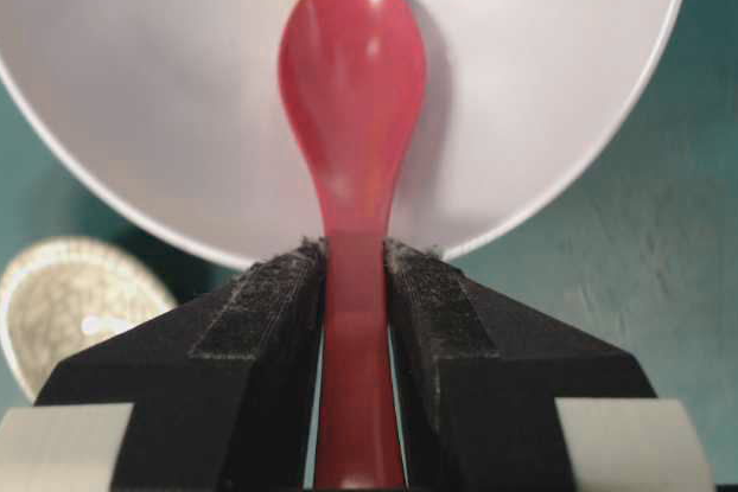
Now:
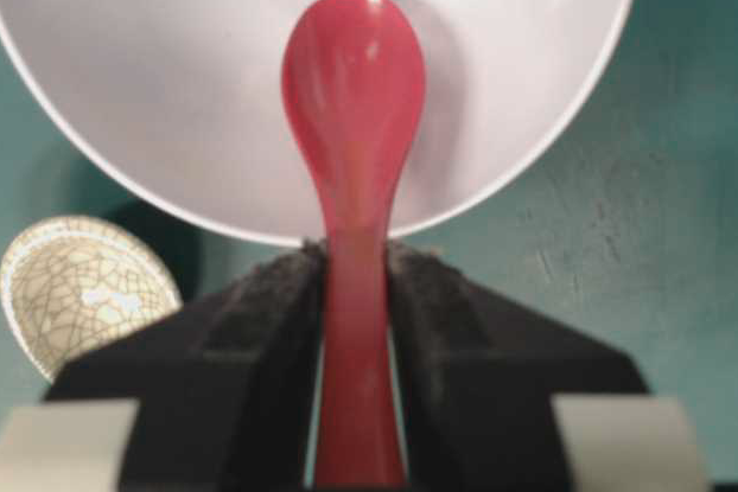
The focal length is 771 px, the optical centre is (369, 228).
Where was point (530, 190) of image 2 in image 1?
[571, 218]
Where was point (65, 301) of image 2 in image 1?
[66, 331]
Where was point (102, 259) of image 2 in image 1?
[105, 285]
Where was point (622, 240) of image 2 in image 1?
[674, 275]
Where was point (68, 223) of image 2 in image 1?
[68, 245]
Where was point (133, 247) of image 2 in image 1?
[136, 273]
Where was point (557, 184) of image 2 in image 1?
[600, 212]
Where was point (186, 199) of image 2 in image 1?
[184, 219]
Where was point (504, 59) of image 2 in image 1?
[540, 67]
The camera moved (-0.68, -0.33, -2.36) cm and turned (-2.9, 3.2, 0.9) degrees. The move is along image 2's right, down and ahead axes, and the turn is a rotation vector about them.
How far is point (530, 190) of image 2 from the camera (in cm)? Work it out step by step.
Same point in image 1: (571, 218)
Lens distortion: small
Corrected for the turn = (571, 218) rotated by (2.9, -3.2, -0.9) degrees = (525, 176)
Disparity in y = 176 - 190 = -14 px
Pixels from centre = 176 - 228 = -52 px
Depth = (focal length · move down - pixels from centre · move ahead) / disparity = (771 · (-0.33) - (-52) · (-2.36)) / (-14) = (-254.43 - 122.72) / (-14) = -377.15 / (-14) = 26.9 cm
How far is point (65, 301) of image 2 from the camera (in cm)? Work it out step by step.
Same point in image 1: (66, 331)
Lens distortion: small
Corrected for the turn = (66, 331) rotated by (2.9, -3.2, -0.9) degrees = (18, 299)
Disparity in x = 18 - 65 = -47 px
Pixels from centre = 18 - 369 = -351 px
Depth = (focal length · move right - pixels from centre · move ahead) / disparity = (771 · (-0.68) - (-351) · (-2.36)) / (-47) = (-524.28 - 828.36) / (-47) = -1352.64 / (-47) = 28.8 cm
